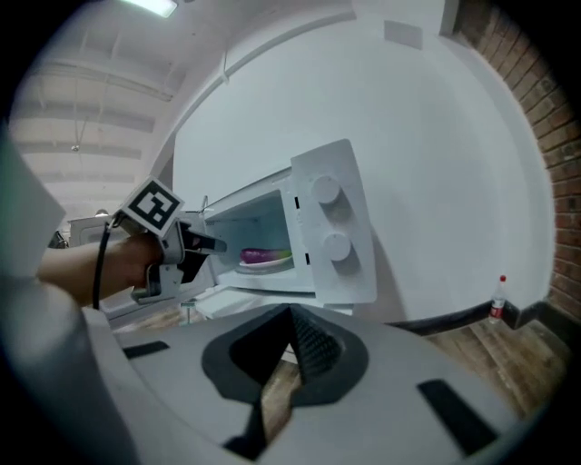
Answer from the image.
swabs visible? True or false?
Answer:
false
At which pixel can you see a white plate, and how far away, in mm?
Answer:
x=269, y=264, 343 millimeters
